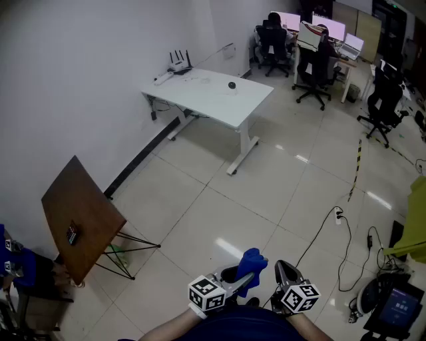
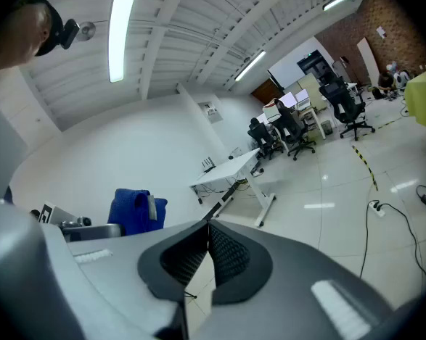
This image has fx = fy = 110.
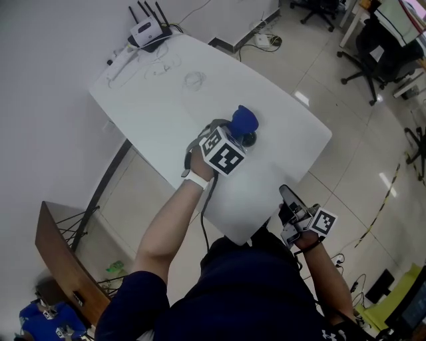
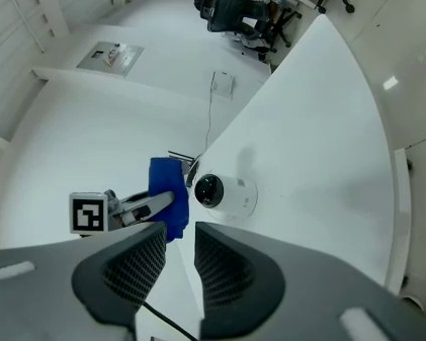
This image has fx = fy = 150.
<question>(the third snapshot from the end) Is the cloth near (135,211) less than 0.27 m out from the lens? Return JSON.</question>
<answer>{"answer": true}</answer>
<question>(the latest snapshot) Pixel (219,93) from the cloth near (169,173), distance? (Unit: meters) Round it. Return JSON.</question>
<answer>{"answer_m": 1.2}</answer>
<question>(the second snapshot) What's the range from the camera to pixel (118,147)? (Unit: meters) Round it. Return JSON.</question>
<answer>{"answer_m": 1.4}</answer>
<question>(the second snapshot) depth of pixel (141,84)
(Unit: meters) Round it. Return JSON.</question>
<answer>{"answer_m": 1.5}</answer>
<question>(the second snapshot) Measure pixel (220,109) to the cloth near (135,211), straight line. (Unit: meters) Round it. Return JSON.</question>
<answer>{"answer_m": 3.0}</answer>
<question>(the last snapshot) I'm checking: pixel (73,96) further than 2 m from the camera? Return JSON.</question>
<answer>{"answer": false}</answer>
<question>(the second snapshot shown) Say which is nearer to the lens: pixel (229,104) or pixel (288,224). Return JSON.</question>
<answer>{"answer": "pixel (288,224)"}</answer>
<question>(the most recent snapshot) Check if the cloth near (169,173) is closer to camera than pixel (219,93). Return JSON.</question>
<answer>{"answer": true}</answer>
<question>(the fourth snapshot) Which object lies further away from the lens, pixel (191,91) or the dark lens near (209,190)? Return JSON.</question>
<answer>{"answer": "pixel (191,91)"}</answer>
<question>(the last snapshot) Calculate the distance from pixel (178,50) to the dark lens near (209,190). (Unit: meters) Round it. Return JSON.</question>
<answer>{"answer_m": 1.6}</answer>
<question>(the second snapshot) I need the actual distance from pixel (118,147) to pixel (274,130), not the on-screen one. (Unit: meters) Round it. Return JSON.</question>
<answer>{"answer_m": 3.5}</answer>
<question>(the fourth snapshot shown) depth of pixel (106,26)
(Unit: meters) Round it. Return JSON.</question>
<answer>{"answer_m": 1.1}</answer>
